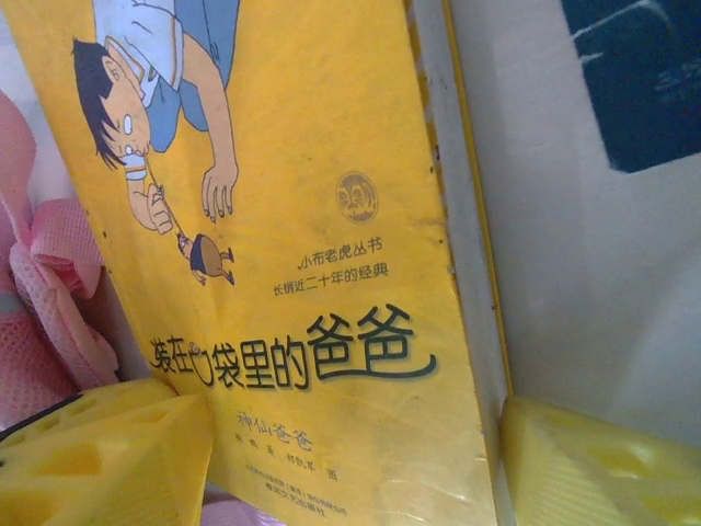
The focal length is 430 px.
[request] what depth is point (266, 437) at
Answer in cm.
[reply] 12.9
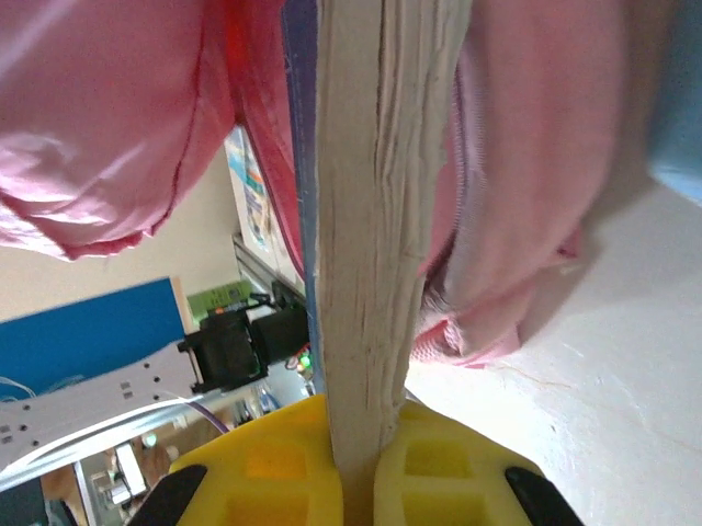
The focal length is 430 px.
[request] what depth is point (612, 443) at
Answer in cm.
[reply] 20.3
